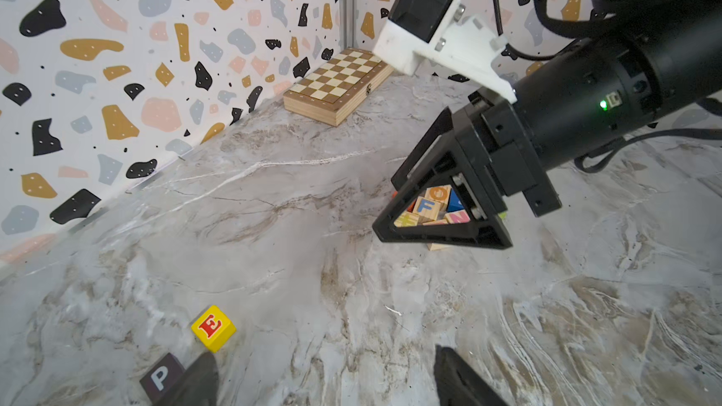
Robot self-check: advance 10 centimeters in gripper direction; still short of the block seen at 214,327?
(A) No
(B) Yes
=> B
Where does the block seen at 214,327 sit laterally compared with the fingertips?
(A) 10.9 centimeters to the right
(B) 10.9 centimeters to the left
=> B
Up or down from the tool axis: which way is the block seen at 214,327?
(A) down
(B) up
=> A
